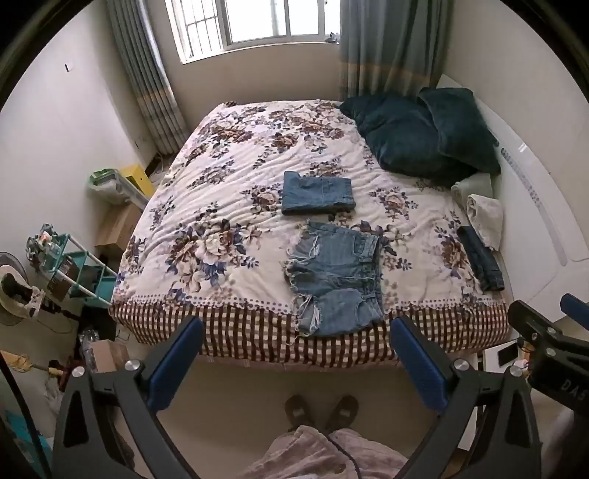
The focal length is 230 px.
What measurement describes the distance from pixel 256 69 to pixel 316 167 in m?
1.295

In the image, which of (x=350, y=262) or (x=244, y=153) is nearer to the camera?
(x=350, y=262)

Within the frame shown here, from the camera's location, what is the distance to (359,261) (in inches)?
31.94

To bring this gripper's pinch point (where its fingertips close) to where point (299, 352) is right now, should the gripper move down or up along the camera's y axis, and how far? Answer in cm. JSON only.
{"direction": "down", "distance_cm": 28.5}

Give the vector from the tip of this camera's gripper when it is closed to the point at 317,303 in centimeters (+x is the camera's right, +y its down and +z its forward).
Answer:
(6.9, 14.2, 60.1)

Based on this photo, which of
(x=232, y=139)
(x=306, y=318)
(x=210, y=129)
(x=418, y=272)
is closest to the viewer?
(x=306, y=318)

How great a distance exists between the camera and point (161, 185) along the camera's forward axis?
3.866 feet

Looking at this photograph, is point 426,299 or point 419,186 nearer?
point 426,299

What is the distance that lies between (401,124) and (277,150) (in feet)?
2.353

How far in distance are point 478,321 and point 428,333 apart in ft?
0.841

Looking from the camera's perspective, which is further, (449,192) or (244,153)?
(244,153)

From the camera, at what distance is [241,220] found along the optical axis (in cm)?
93.4

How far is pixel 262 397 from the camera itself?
0.974 meters

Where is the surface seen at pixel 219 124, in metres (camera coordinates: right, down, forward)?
(-0.570, -0.934, 1.431)

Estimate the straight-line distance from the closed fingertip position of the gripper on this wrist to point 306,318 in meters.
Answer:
0.592

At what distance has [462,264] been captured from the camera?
778 millimetres

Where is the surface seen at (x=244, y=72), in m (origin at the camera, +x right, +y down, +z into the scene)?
(-0.456, -1.578, 1.507)

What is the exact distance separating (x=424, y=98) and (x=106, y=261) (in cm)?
271.2

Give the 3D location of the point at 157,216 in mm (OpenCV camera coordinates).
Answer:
(-743, -181, 1034)

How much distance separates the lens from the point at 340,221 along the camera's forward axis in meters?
0.918

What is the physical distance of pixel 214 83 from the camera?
1.595 metres

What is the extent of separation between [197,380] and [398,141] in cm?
168.3

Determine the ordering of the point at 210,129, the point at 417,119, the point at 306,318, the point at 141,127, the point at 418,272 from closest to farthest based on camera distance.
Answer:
the point at 306,318, the point at 418,272, the point at 417,119, the point at 210,129, the point at 141,127

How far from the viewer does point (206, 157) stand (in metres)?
1.211

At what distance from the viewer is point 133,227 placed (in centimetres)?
148.3

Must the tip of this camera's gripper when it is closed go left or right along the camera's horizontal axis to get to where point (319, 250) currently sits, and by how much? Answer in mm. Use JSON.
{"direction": "right", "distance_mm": 88}

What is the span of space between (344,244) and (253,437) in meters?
1.066
